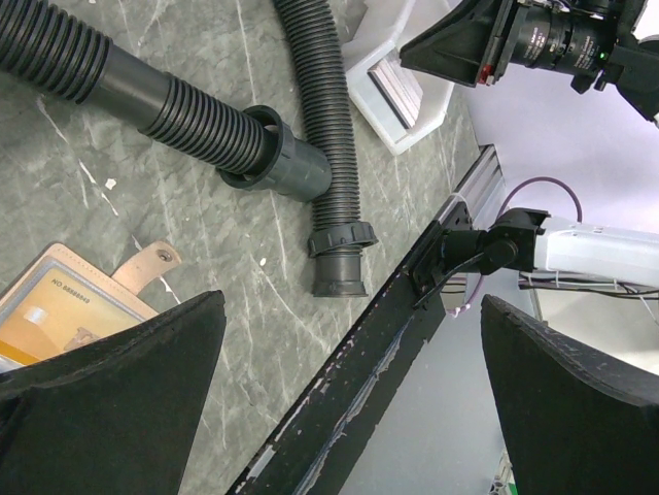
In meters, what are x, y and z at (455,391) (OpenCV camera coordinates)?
(0.201, 0.228, 0.688)

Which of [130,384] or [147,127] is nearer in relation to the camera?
[130,384]

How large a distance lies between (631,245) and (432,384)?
320mm

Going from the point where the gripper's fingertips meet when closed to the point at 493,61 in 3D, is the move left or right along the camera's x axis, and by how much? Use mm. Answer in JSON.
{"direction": "right", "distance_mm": 151}

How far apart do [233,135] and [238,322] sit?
0.519 ft

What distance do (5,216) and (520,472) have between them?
29.8cm

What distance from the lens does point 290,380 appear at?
0.435 m

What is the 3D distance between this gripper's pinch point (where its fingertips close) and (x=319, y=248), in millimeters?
281

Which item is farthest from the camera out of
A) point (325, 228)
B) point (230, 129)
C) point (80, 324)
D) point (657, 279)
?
point (657, 279)

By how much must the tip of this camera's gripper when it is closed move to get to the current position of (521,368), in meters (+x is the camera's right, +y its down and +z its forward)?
(0.040, 0.011, -0.045)

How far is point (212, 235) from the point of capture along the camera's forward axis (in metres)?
0.376

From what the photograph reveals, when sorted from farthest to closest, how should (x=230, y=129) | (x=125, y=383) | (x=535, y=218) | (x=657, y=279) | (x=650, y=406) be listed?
(x=535, y=218), (x=657, y=279), (x=230, y=129), (x=125, y=383), (x=650, y=406)

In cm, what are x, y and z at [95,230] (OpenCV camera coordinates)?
(-15.5, -1.1, 30.9)

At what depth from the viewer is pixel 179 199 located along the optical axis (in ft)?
1.164

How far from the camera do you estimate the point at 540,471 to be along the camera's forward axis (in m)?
0.093

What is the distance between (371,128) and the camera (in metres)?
0.538

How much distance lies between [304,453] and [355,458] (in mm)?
81

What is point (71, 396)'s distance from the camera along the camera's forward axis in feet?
0.253

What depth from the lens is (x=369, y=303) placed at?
1.758ft

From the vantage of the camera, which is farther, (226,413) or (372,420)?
(372,420)

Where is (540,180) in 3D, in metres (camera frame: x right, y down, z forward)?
(0.400, -0.126, 0.809)

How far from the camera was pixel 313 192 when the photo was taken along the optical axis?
1.310ft

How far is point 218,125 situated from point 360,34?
0.836 ft

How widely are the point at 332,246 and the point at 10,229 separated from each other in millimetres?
240

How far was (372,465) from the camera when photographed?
0.523 metres

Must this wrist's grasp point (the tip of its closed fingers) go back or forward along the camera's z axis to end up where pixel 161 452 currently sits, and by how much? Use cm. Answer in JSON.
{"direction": "back", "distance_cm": 4.1}
